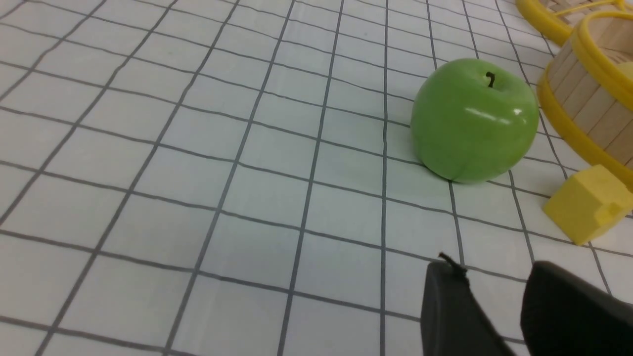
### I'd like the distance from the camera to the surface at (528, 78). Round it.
0.46 m.

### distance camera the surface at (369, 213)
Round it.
0.28 m.

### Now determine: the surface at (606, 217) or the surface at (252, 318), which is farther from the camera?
The surface at (606, 217).

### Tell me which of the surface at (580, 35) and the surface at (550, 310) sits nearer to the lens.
The surface at (550, 310).

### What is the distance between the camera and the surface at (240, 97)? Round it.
0.33 m.

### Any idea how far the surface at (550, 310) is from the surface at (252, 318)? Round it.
0.14 m.

